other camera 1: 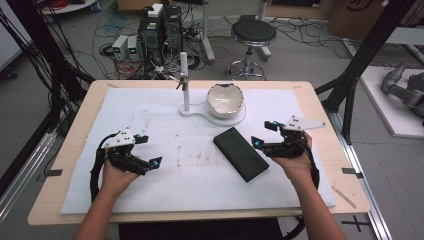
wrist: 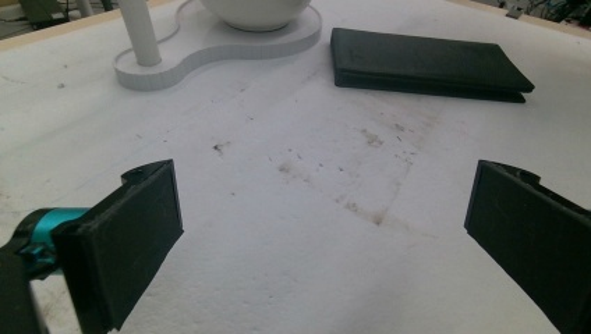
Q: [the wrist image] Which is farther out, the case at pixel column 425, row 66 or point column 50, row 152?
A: case at pixel column 425, row 66
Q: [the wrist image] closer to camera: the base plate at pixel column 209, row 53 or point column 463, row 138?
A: point column 463, row 138
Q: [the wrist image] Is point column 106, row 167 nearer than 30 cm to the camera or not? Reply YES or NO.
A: YES
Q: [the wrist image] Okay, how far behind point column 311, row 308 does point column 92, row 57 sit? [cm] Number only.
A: 14.4
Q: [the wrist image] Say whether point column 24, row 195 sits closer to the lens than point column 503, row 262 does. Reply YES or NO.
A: NO
